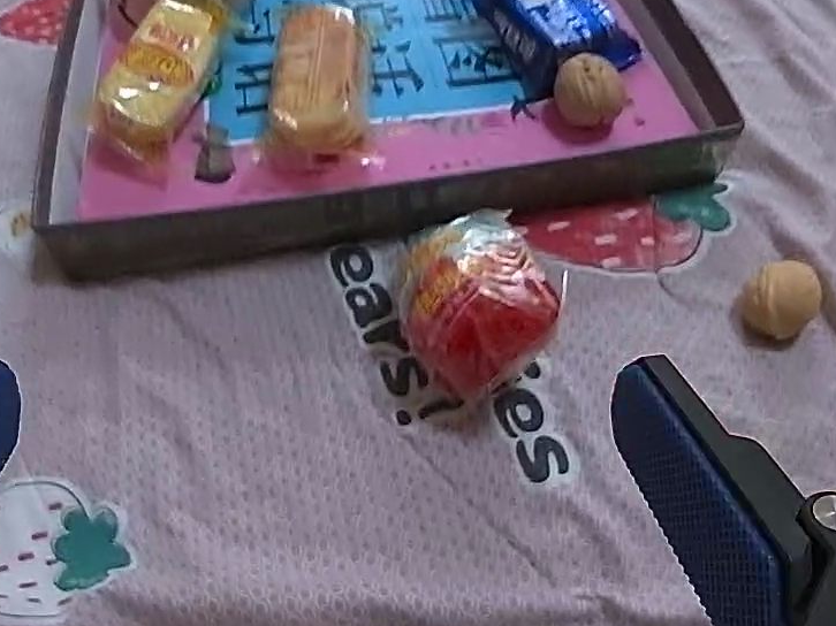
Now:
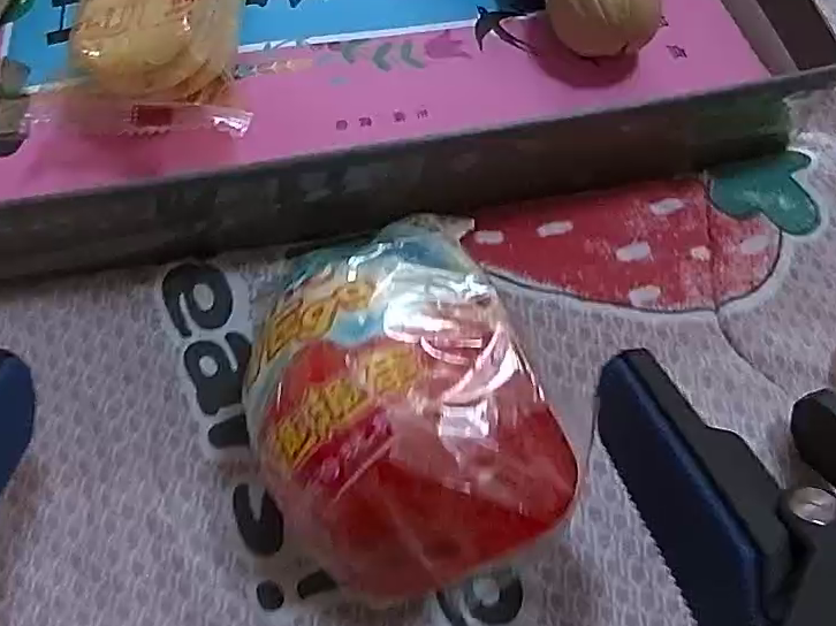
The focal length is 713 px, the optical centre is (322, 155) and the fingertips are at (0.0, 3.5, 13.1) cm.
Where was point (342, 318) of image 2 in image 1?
[451, 247]
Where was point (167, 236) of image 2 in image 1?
[331, 229]
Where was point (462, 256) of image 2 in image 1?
[505, 224]
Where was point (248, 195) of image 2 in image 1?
[380, 204]
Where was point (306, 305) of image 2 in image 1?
[429, 244]
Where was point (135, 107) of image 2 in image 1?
[314, 154]
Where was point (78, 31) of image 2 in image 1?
[274, 108]
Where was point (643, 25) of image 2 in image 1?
[612, 107]
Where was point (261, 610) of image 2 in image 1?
[399, 425]
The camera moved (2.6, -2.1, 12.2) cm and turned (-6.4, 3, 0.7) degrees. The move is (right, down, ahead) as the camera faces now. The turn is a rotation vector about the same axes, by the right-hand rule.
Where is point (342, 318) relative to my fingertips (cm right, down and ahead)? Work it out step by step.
Match in image 1: (451, 247)
Lens distortion: small
Corrected for the turn = (451, 247) rotated by (6.4, -3, -0.7) degrees = (412, 165)
Shift in y = 165 - 318 = -153 px
Pixels from centre = 165 - 155 = 10 px
Depth = (focal length × move down - pixels from centre × move ahead) / shift = (713 × (-2.1) - 10 × 12.2) / (-153) = (-1497.3 - 122) / (-153) = -1619.3 / (-153) = 10.6 cm
Right of the camera = (x - centre x) × depth / focal length = (342 - 322) × 10.6 / 713 = 0.3 cm
Down from the camera = (y - centre y) × depth / focal length = (318 - 155) × 10.6 / 713 = 2.4 cm
From the fingertips = (right, down, depth) - fingertips = (0.3, 2.4, 10.6) - (0.0, 3.5, 13.1) = (0.3, -1.1, -2.5) cm
Between the fingers? maybe
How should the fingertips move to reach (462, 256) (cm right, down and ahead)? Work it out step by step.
Match in image 1: (505, 224)
Lens distortion: small
Corrected for the turn = (505, 224) rotated by (6.4, -3, -0.7) degrees = (465, 142)
Shift in y = 142 - 256 = -114 px
Pixels from centre = 142 - 155 = -13 px
Depth = (focal length × move down - pixels from centre × move ahead) / shift = (713 × (-2.1) - (-13) × 12.2) / (-114) = (-1497.3 - (-158.6)) / (-114) = -1338.7 / (-114) = 11.7 cm
Right of the camera = (x - centre x) × depth / focal length = (462 - 322) × 11.7 / 713 = 2.3 cm
Down from the camera = (y - centre y) × depth / focal length = (256 - 155) × 11.7 / 713 = 1.7 cm
From the fingertips = (right, down, depth) - fingertips = (2.3, 1.7, 11.7) - (0.0, 3.5, 13.1) = (2.3, -1.8, -1.4) cm
Between the fingers? no
